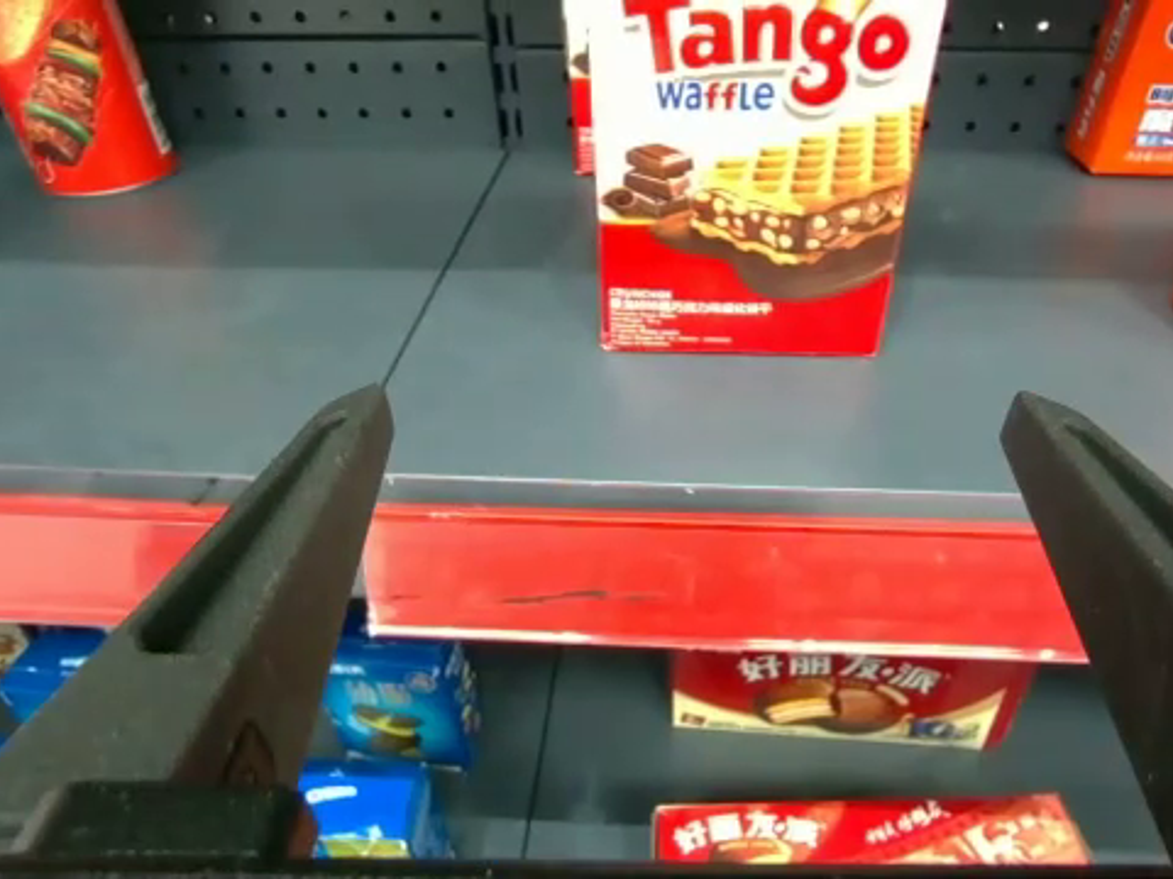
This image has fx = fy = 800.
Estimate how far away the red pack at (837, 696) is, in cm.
61.2
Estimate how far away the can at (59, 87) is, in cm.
36.4
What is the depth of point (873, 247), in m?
0.25
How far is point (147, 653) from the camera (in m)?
0.07
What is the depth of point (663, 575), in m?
0.24
